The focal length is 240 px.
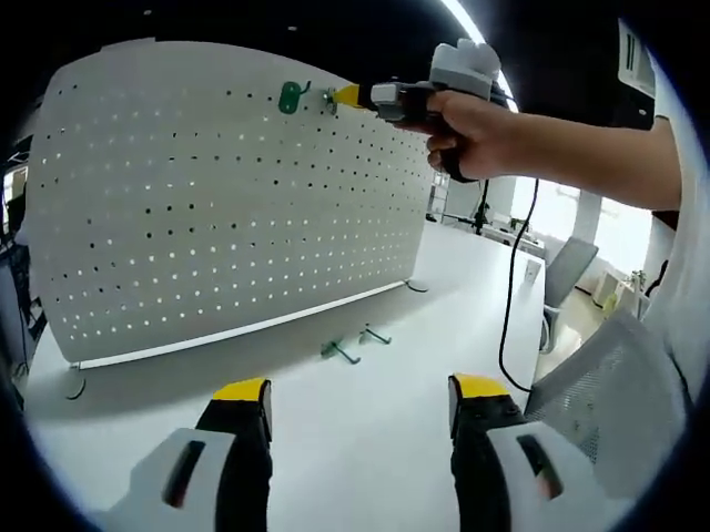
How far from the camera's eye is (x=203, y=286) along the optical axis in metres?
0.24

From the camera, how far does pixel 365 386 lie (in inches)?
10.02

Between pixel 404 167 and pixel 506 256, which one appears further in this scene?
pixel 506 256

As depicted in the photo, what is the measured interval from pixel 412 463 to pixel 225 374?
0.733ft

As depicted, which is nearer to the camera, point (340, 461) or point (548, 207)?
point (340, 461)

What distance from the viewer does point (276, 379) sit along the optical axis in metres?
0.24

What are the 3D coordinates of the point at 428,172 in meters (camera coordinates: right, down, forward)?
(0.159, -0.222, 0.478)

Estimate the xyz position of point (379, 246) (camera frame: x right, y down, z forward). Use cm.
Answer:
(4.3, -4.7, 45.0)

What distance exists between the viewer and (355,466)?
155mm

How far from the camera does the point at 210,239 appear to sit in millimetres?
227

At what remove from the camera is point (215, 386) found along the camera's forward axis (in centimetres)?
20.3

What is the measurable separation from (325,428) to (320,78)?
412mm

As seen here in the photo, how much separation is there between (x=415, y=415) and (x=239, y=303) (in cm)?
25.8

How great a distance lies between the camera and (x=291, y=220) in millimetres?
296

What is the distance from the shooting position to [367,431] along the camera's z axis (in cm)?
19.4

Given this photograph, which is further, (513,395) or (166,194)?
(513,395)

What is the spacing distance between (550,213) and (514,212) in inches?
35.15

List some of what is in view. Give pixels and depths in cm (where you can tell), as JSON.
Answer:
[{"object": "white table", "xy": [366, 410], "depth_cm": 22.0}, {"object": "black cable", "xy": [508, 302]}, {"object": "board", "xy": [222, 200], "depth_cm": 22.2}]
